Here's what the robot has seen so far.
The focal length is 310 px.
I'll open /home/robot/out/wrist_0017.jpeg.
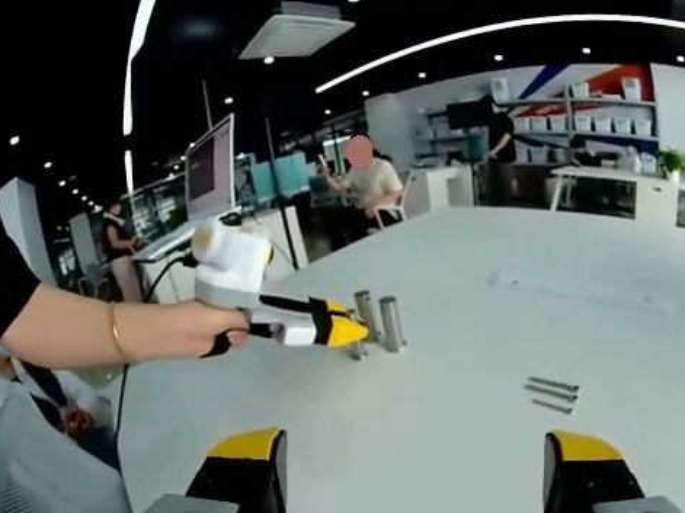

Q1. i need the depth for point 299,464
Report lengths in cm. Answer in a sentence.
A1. The picture puts point 299,464 at a depth of 21.9 cm.

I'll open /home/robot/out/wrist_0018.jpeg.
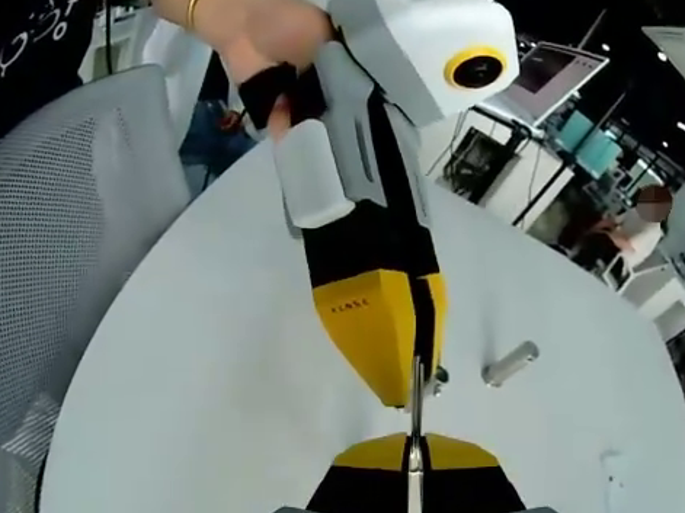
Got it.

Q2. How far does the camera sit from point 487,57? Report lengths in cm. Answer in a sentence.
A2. From the viewpoint of this photo, point 487,57 is 9.6 cm away.

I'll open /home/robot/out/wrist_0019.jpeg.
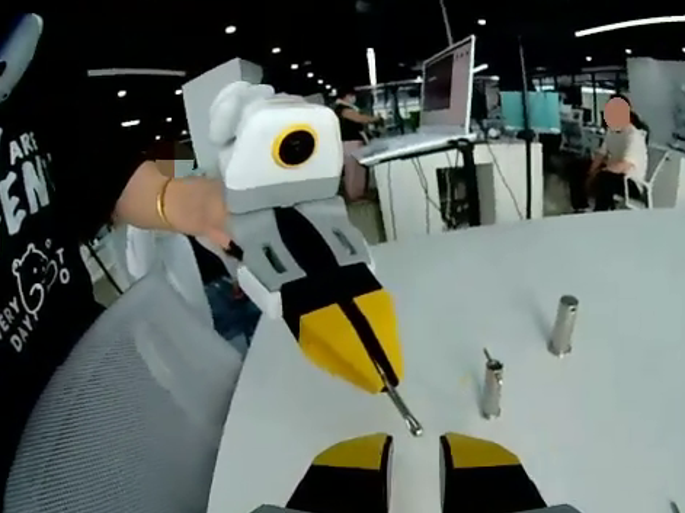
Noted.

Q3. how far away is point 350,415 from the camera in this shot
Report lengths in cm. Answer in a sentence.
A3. Point 350,415 is at a depth of 25.8 cm.

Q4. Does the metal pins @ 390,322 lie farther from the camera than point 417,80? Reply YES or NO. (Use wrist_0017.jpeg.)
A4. NO

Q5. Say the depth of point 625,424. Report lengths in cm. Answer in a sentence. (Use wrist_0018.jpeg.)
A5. Relative to the camera, point 625,424 sits at a depth of 26.7 cm.

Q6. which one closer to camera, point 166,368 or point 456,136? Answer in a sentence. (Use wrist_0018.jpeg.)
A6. Between point 166,368 and point 456,136, the one closer to the camera is point 166,368.

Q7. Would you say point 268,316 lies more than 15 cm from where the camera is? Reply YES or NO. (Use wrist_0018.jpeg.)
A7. YES

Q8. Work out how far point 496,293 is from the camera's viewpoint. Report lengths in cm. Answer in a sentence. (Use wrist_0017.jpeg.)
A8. Seen from the camera, point 496,293 lies at a depth of 42.3 cm.

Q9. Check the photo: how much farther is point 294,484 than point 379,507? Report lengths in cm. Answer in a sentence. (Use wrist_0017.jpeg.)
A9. The depth of point 294,484 exceeds that of point 379,507 by 3.5 cm.

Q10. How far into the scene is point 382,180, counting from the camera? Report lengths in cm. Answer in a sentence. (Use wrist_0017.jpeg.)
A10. Along the camera's viewing axis, point 382,180 is 256.9 cm out.

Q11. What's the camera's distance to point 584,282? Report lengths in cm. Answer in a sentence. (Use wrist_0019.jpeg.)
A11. The z-distance from the camera to point 584,282 is 33.2 cm.

